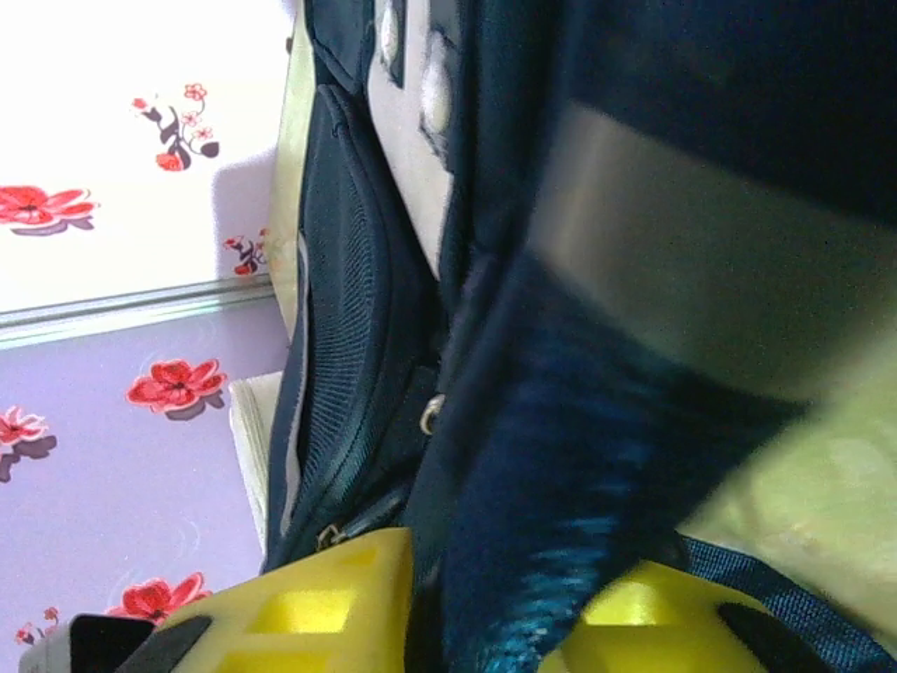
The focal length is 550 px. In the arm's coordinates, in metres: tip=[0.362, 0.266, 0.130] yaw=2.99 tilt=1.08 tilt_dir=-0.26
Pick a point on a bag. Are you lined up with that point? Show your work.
Bag: at (351, 281)
Where the gripper would land if lowered straight down: (837, 399)
Gap right in the image ≈ -0.117 m
Gap up in the image ≈ 0.020 m
Image right, in the arm's axes = (cos(yaw), sin(yaw)) = (cos(2.99), sin(2.99)) = (-0.989, 0.151)
Image up, in the arm's axes = (-sin(yaw), cos(yaw)) = (-0.151, -0.989)
Move = gap right × image right + gap up × image up = -0.117 × (-0.989, 0.151) + 0.020 × (-0.151, -0.989) = (0.113, -0.037) m
Goal = tip + move = (0.362, 0.266) + (0.113, -0.037) = (0.475, 0.229) m
Distance to move = √(0.113² + (-0.037)²) = 0.119 m
Lined up (within 0.02 m)? 0.119 ≥ 0.02, so no
